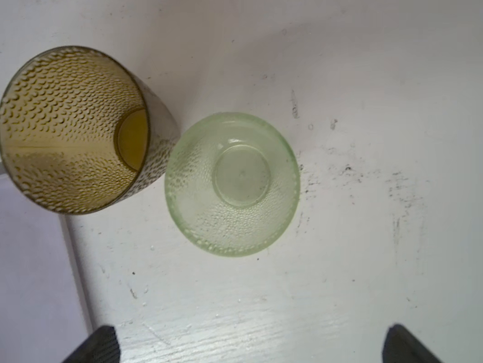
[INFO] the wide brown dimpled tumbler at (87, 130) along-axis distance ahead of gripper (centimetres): 13.6
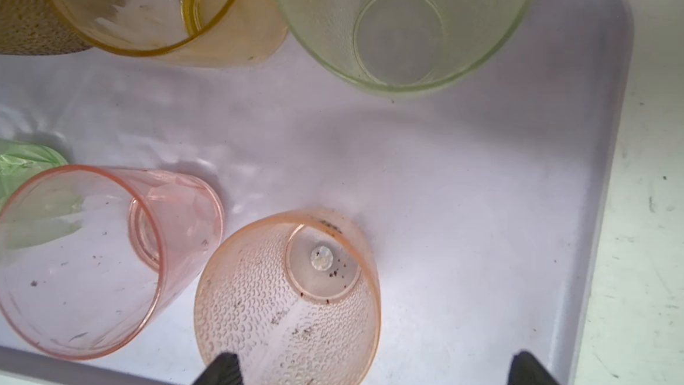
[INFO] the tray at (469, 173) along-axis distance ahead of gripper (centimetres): 13.1
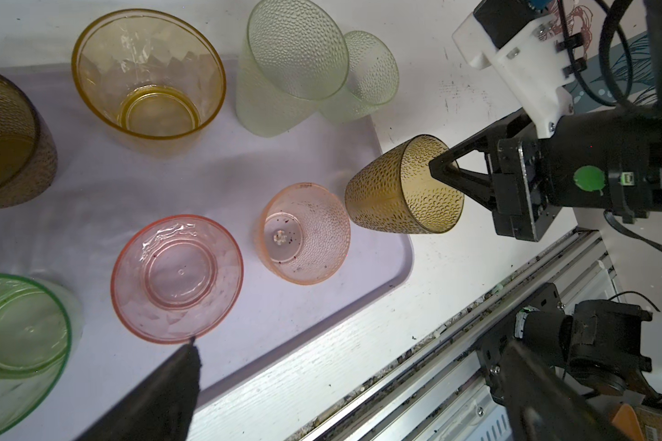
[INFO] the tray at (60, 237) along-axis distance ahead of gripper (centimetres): 12.7
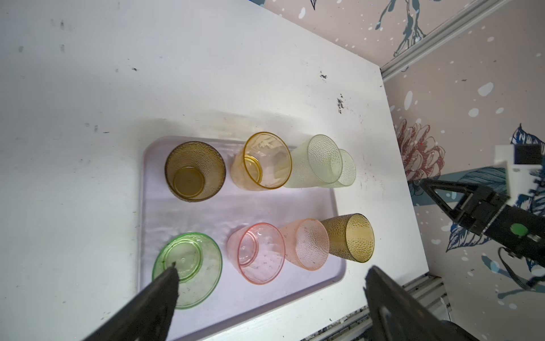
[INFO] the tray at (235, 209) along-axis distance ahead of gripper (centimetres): 20.9
